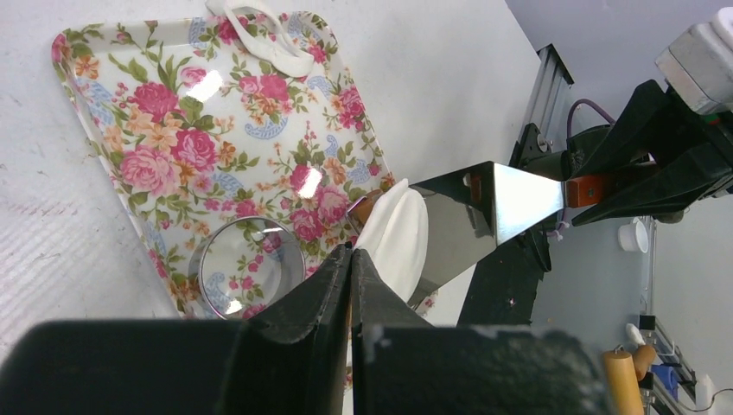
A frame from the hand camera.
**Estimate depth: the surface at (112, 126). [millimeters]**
Approximately 231 millimeters.

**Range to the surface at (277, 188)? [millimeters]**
Approximately 294 millimeters.

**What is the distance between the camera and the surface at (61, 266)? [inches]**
Approximately 8 inches.

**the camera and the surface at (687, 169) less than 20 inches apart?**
Yes.

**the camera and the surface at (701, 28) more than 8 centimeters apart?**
Yes.

